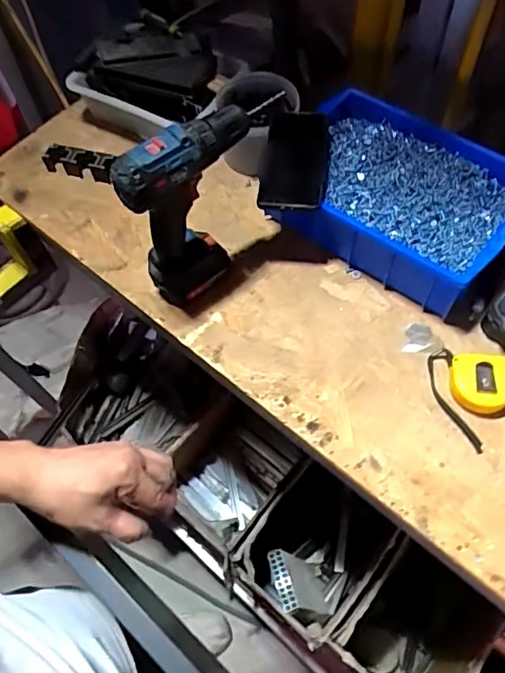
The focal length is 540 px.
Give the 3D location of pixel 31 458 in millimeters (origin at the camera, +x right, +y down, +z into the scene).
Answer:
(-195, 107, 472)

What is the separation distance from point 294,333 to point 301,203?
0.507 feet

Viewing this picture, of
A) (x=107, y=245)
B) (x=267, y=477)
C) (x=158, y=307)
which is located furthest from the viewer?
(x=267, y=477)

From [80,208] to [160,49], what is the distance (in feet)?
0.924

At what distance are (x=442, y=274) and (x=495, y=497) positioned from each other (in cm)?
24.2

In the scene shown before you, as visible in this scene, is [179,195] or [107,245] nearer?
[179,195]

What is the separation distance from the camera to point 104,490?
45.9cm

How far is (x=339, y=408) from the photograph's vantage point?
0.605 m

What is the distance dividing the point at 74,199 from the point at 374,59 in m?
0.516

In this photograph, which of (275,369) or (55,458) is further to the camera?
(275,369)

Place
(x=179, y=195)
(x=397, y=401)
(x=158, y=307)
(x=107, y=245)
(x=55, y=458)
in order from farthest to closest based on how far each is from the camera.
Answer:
(x=107, y=245) → (x=158, y=307) → (x=397, y=401) → (x=179, y=195) → (x=55, y=458)

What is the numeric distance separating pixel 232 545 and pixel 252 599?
33.6 cm

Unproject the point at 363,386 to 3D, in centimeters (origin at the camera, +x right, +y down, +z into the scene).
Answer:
(12.9, 5.8, 61.9)

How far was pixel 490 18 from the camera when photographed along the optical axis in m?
0.709

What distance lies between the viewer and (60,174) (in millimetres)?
840

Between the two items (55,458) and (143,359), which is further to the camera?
(143,359)

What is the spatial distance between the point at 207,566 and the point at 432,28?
49.07 inches

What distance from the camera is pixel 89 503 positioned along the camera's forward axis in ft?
1.510

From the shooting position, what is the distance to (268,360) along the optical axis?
0.640 metres

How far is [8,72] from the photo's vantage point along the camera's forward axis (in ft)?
3.244

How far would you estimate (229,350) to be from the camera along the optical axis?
65.1 centimetres

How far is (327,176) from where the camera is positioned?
0.675 m

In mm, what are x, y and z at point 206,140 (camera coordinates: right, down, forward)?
(-46, -196, 536)
